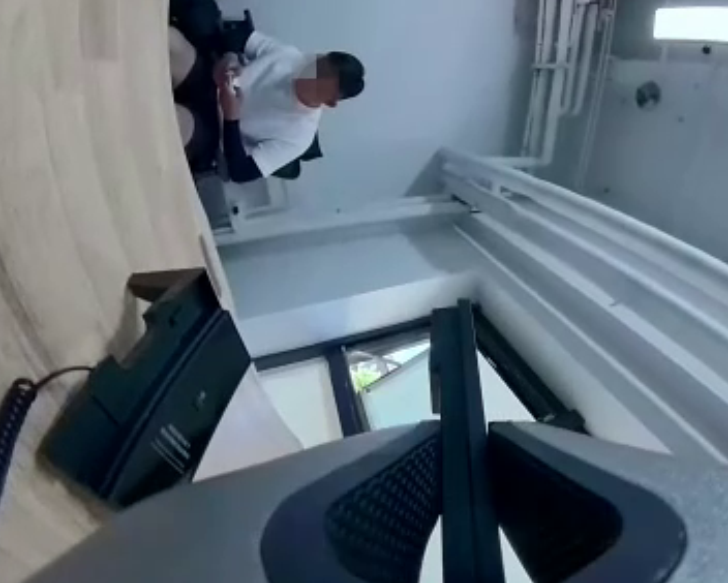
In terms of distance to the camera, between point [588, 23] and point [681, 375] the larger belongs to point [588, 23].
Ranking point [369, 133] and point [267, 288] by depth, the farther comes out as point [369, 133].
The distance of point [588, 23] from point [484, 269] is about 2.1 metres.
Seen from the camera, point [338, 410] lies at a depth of 1.4 metres.
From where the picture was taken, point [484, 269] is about 1.7 metres away.
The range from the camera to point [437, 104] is 2.1 metres.
